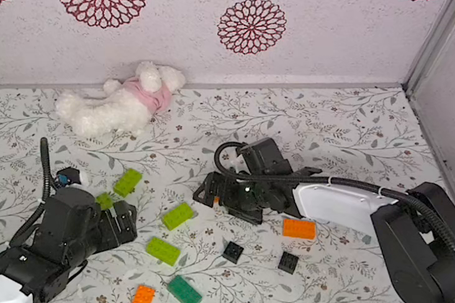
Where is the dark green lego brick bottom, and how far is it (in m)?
(177, 286), 0.879 m
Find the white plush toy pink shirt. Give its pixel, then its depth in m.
(128, 107), 1.071 m
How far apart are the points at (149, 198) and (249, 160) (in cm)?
30.1
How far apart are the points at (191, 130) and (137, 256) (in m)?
0.358
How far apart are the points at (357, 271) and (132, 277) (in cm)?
44.5
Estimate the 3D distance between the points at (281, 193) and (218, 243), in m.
0.270
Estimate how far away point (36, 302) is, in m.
0.574
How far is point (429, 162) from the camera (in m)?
1.087
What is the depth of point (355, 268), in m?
0.918
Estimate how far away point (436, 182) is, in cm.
105.1
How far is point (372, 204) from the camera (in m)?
0.566
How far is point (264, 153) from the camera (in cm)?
78.1
